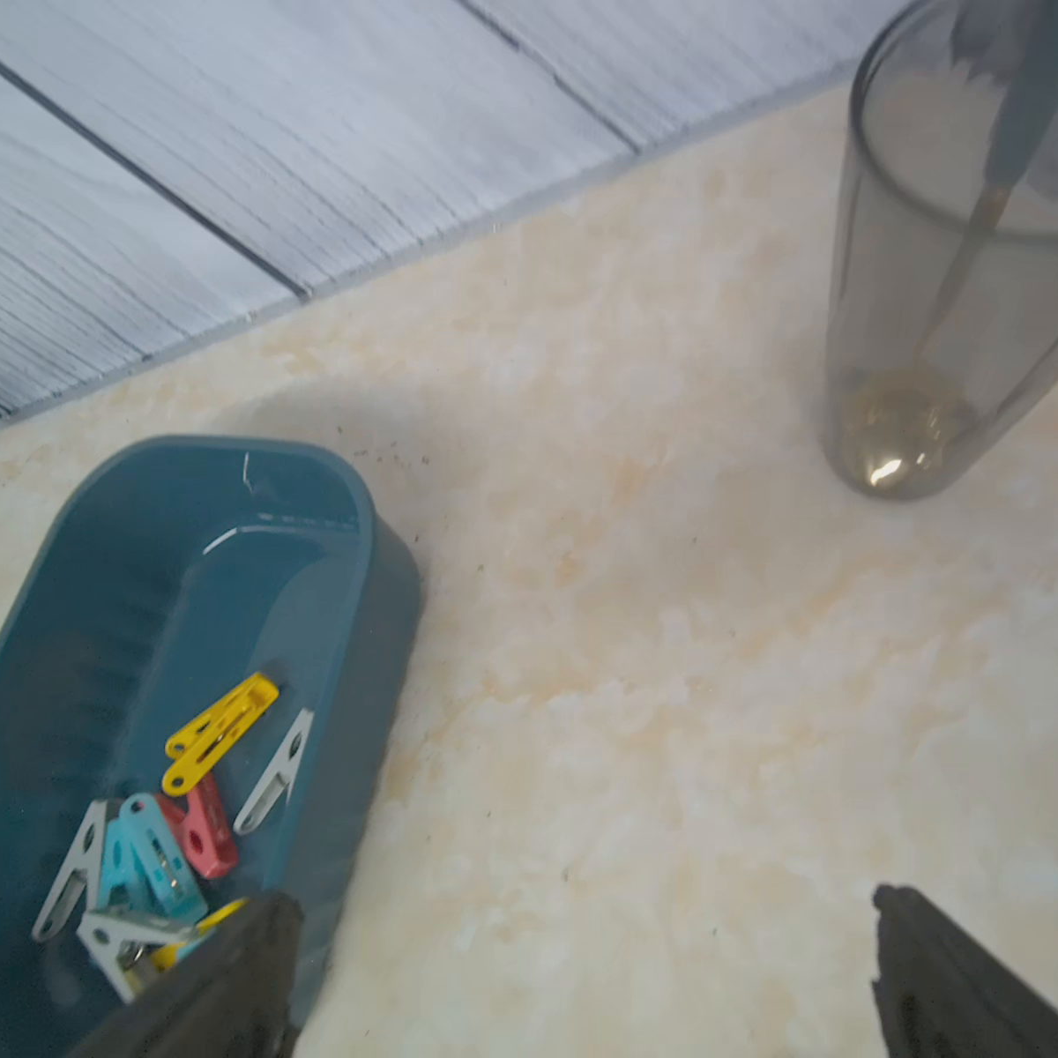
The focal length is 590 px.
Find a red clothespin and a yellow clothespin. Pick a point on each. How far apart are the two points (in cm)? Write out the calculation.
Red clothespin: pixel (199, 828), depth ≈ 26.6 cm
Yellow clothespin: pixel (199, 743), depth ≈ 27.7 cm
Offset across the image ≈ 3.3 cm
Depth offset = 27.7 − 26.6 = 1.1 cm
Straight-line distance = √(offset across the image² + depth offset²) = √(3.3² + 1.1²) = 3.5 cm
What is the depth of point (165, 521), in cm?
30.2
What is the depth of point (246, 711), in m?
0.282
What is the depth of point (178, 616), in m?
0.317
